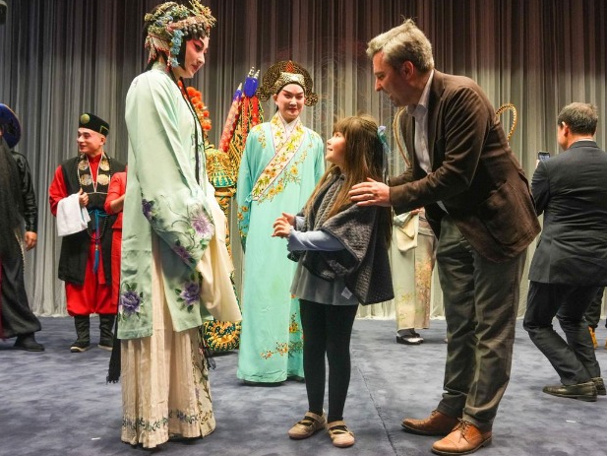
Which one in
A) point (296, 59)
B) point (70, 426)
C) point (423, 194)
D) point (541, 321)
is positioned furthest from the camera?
point (296, 59)

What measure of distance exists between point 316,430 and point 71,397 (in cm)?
119

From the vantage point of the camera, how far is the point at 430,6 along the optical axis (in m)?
6.06

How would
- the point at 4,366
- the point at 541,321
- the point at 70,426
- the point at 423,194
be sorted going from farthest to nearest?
1. the point at 4,366
2. the point at 541,321
3. the point at 70,426
4. the point at 423,194

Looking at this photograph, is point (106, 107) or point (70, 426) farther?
point (106, 107)

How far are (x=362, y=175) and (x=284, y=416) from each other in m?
1.01

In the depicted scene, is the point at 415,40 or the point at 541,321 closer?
the point at 415,40

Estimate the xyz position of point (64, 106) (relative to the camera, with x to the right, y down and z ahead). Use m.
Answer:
(-2.29, -1.16, 6.02)

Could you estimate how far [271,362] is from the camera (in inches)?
116

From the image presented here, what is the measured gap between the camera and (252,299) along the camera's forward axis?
3041 mm

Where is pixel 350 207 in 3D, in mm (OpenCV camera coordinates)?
(154, -68, 2021)

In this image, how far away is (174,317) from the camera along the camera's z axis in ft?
6.52

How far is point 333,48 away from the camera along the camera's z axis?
6.01 metres

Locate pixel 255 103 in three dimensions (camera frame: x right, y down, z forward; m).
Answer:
(-0.28, -0.72, 3.59)

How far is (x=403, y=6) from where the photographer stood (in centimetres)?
605

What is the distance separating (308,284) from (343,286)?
12 centimetres

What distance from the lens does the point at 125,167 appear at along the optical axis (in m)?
4.25

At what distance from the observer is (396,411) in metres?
2.50

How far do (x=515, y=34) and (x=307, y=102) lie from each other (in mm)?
3638

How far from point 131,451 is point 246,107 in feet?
6.91

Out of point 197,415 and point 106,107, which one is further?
point 106,107

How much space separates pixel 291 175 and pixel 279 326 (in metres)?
0.74

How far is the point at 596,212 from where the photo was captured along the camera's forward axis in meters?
2.75
